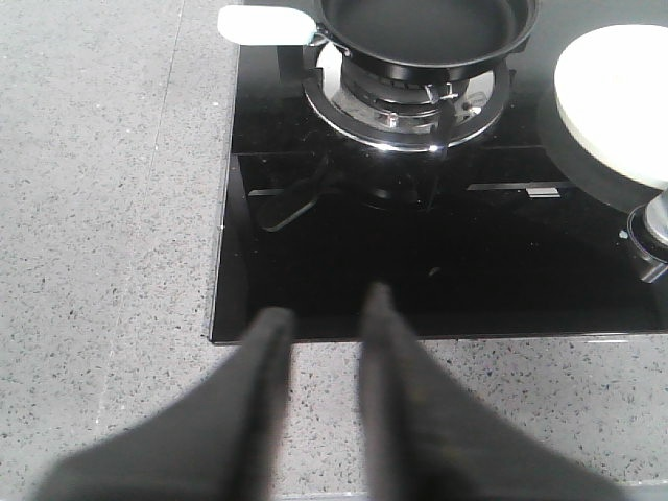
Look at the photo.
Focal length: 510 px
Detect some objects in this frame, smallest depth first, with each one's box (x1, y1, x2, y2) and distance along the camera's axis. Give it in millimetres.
1. black frying pan: [316, 0, 538, 84], 371 mm
2. black gas stove: [211, 0, 668, 343], 394 mm
3. white plate: [554, 25, 668, 190], 446 mm

